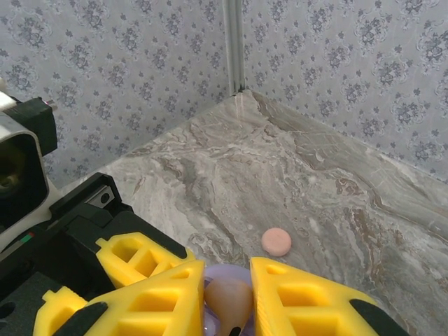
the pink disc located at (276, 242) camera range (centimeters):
45.4
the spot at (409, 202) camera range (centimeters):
50.8
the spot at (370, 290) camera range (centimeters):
40.4
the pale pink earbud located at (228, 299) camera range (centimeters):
8.4
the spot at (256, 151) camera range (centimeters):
64.5
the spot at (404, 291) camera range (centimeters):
39.9
